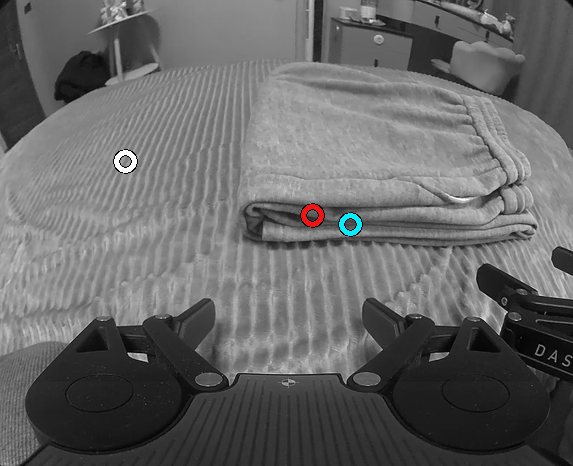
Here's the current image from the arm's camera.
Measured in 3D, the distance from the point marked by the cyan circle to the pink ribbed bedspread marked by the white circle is 0.27 m.
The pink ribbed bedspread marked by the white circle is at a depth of 0.27 m.
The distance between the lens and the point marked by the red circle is 0.19 m.
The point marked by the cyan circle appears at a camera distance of 0.21 m.
